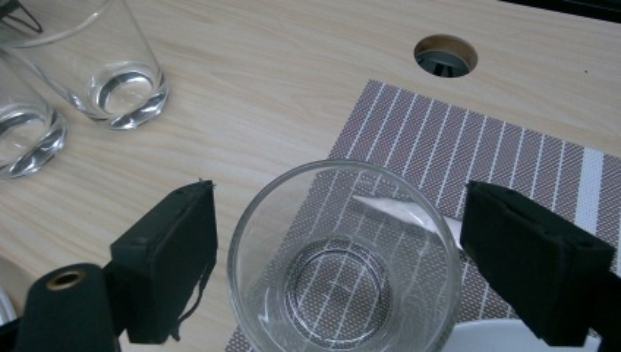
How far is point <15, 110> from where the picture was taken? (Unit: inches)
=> I'd say 9 in.
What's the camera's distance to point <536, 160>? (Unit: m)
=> Roughly 0.21 m from the viewpoint.
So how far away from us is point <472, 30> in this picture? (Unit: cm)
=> It's 27 cm away.
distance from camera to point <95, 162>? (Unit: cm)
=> The camera is 23 cm from point <95, 162>.
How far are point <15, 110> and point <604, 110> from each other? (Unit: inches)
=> Looks like 17 in.
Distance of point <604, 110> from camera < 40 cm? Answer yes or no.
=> Yes.
